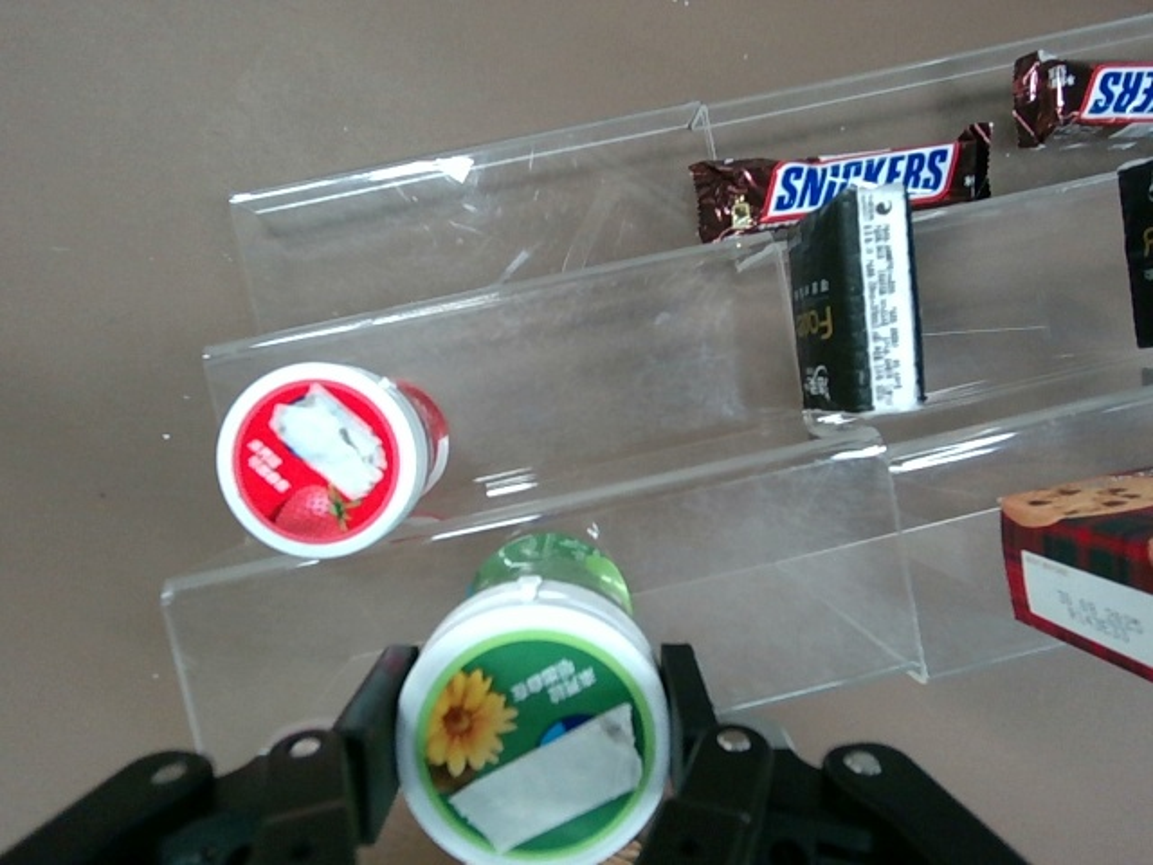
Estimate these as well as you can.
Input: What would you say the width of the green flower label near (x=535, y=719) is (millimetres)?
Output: 43 mm
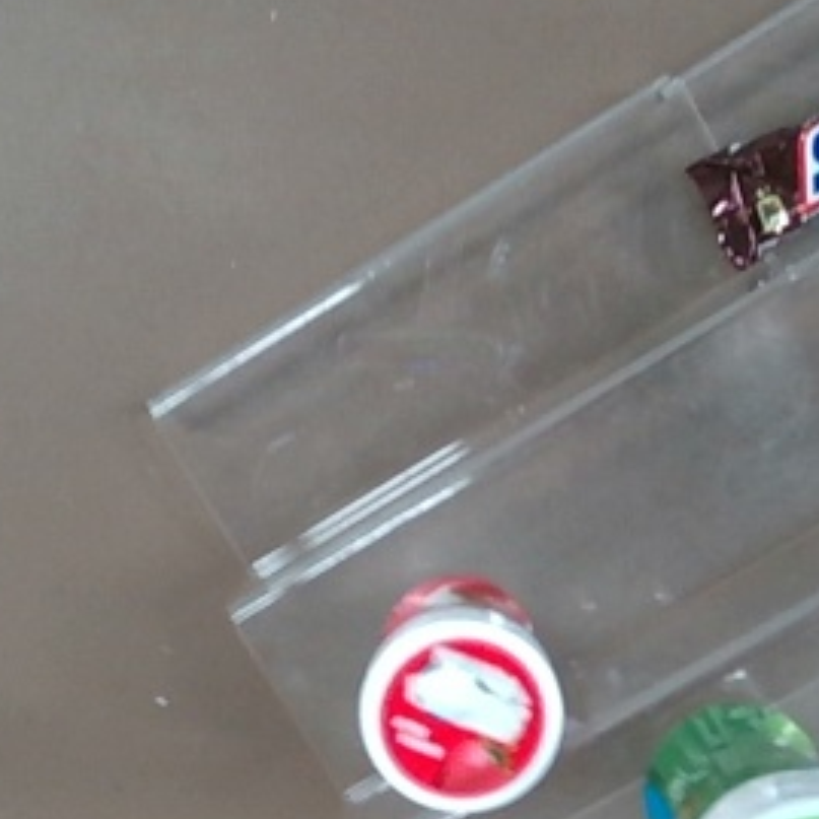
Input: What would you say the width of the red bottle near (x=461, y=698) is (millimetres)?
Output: 57 mm
